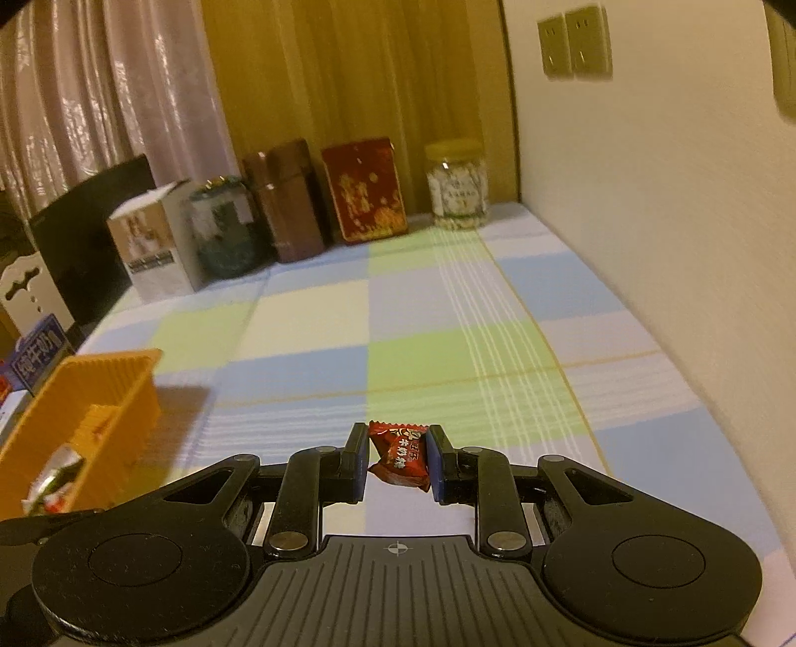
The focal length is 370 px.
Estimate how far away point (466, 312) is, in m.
0.406
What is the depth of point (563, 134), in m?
0.419
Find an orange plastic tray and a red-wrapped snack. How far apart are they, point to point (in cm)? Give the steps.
Orange plastic tray: pixel (98, 403), depth ≈ 37.5 cm
Red-wrapped snack: pixel (402, 464), depth ≈ 12.0 cm
Offset across the image ≈ 40.2 cm
Depth offset = 37.5 − 12.0 = 25.5 cm
Distance = √(offset across the image² + depth offset²) = √(40.2² + 25.5²) = 47.6 cm
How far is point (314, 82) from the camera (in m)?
0.503
